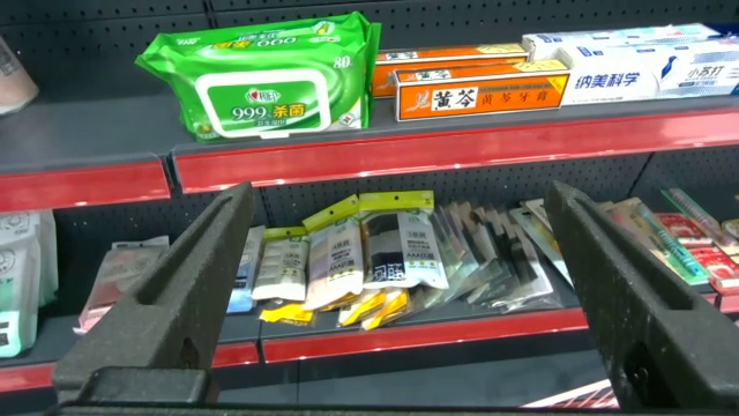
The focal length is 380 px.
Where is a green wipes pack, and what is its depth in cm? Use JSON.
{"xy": [270, 81], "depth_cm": 33.9}
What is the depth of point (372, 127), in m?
0.409
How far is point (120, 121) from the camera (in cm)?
45.5
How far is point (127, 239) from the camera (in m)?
0.848
